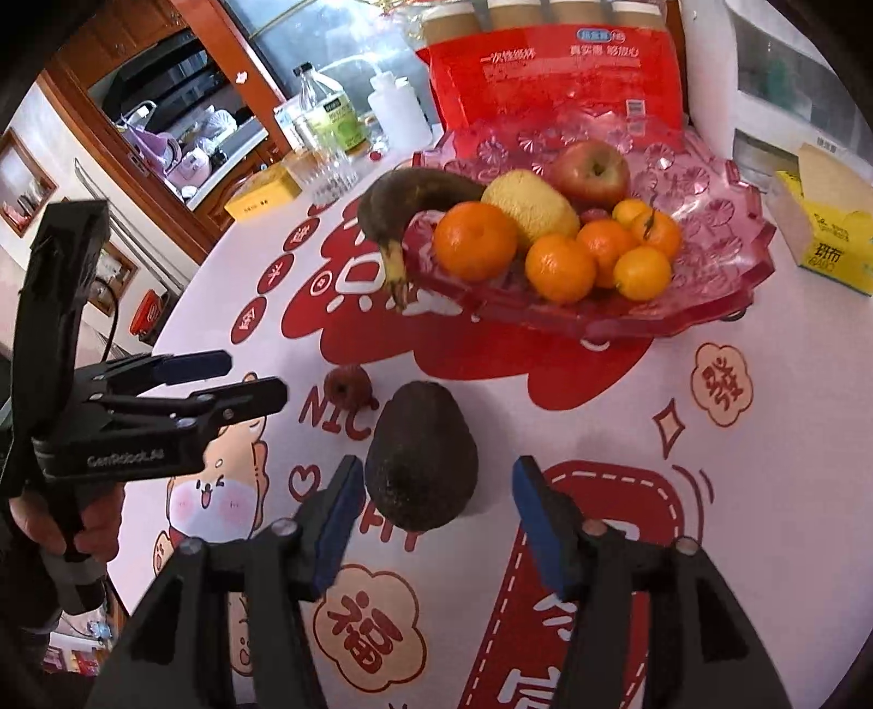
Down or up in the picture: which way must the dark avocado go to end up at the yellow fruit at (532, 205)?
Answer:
up
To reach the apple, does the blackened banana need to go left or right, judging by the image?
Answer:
right
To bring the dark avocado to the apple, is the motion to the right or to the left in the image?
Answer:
right
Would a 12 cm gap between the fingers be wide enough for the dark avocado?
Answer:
yes
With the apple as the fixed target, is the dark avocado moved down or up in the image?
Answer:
up
